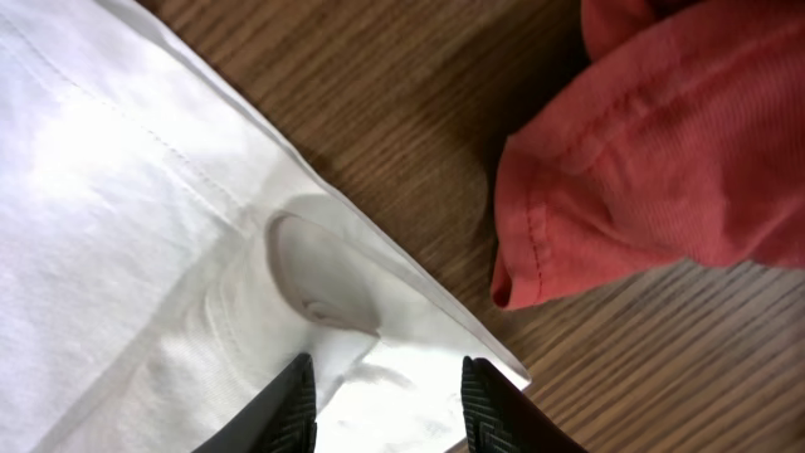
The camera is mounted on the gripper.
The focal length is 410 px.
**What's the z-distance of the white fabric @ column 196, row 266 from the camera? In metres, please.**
~0.111 m.

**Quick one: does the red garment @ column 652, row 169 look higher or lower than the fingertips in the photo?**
Higher.

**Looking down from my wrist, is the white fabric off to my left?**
Yes.

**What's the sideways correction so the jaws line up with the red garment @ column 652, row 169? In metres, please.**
Right 0.052 m.

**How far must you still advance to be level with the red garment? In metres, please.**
~0.009 m.

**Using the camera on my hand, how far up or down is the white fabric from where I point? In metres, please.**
Up 0.015 m.

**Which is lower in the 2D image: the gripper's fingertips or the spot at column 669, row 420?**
The spot at column 669, row 420.

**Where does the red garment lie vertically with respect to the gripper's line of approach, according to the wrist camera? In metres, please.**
Up 0.047 m.

